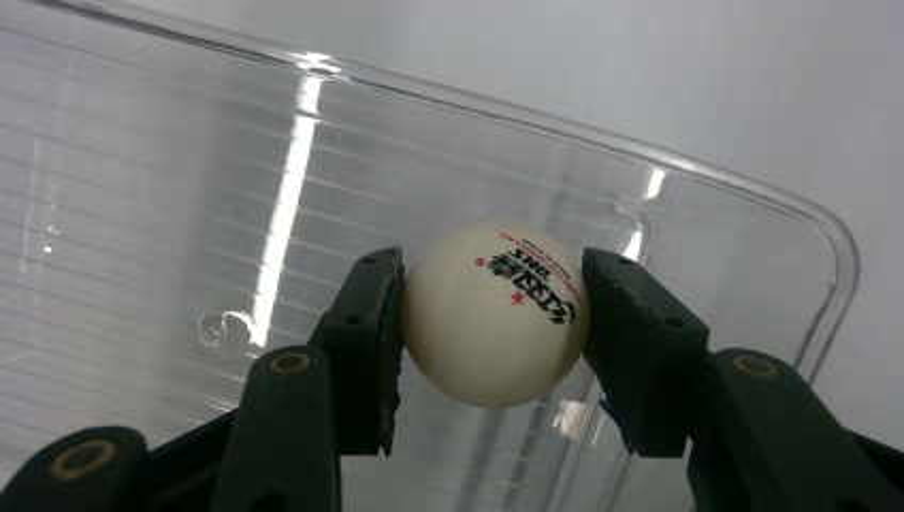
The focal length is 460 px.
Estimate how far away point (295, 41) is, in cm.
14.8
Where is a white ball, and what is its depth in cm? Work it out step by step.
Pixel: (493, 295)
Opposite edges: (430, 379), (562, 246)
Apparent span = sqrt((562 - 430)**2 + (379 - 246)**2) = 187 px
Real span ~ 3.2 cm
Distance = focal length * real span / apparent span = 460 * 3.2 / 187 = 7.9 cm
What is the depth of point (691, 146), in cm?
14.7
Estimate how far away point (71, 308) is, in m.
0.17
